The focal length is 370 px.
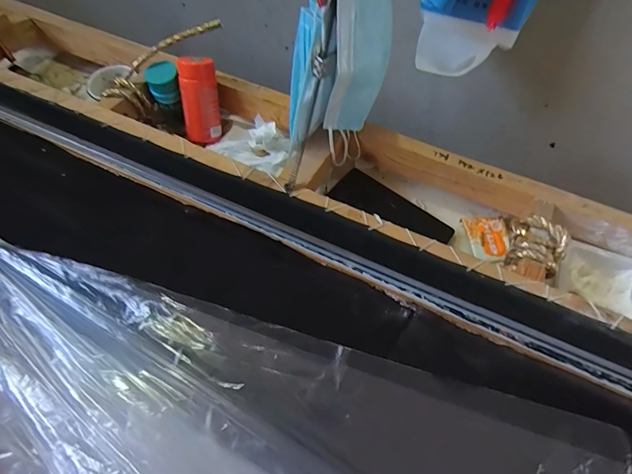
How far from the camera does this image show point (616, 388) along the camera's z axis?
38.0 cm

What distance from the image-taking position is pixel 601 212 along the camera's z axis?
428 mm

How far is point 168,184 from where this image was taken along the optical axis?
1.683 feet

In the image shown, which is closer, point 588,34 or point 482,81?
point 588,34

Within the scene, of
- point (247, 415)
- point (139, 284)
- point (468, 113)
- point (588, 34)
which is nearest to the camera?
point (247, 415)

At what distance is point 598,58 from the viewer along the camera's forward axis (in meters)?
0.517

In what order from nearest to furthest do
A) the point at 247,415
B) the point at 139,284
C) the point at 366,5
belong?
the point at 366,5 → the point at 247,415 → the point at 139,284

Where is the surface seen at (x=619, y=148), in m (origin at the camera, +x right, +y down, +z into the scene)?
(0.506, -0.148, 0.613)

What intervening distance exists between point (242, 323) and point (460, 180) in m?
0.317

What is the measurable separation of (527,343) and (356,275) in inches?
7.77

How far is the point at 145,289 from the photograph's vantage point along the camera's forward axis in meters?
0.423

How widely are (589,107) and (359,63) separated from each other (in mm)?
442

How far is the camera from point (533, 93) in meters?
0.597

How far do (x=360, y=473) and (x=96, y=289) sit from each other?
0.352m

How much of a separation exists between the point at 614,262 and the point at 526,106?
0.307m

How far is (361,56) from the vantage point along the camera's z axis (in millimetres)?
361

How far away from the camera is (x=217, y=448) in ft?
1.193

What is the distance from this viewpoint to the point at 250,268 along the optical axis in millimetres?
477

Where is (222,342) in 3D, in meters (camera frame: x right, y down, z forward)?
(-0.102, 0.114, 0.400)

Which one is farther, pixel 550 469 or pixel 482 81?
pixel 482 81

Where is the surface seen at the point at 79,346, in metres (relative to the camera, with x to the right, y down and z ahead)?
(-0.259, 0.120, 0.405)

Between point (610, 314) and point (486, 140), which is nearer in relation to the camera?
point (610, 314)

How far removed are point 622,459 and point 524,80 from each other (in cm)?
51.9
